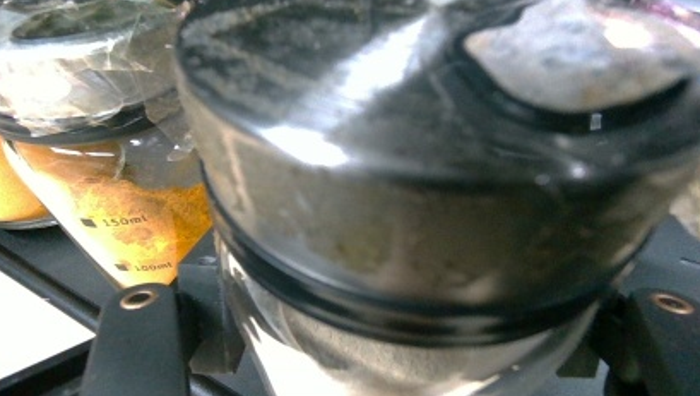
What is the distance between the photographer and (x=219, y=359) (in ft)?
0.24

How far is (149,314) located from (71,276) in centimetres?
12.9

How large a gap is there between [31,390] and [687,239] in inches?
9.06

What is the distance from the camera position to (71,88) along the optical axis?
0.245 ft

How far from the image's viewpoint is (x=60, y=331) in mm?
149

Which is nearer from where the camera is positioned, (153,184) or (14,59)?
(14,59)

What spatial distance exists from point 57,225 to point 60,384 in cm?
14.6

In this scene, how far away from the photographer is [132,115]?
0.08 m

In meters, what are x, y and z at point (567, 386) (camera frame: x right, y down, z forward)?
(0.061, 0.053, 0.104)

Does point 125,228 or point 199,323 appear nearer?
point 199,323

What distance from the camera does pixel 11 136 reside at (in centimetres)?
8.4

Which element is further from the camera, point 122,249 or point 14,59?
point 122,249

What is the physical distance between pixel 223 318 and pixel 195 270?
1.1cm

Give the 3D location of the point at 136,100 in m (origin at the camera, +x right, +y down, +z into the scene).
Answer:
(-0.047, -0.021, 0.081)

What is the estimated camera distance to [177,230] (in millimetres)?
110

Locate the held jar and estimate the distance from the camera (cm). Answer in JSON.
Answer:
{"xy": [113, 201], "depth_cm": 9.7}

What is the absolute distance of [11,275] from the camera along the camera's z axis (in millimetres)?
156

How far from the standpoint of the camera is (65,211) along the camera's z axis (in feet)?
0.33
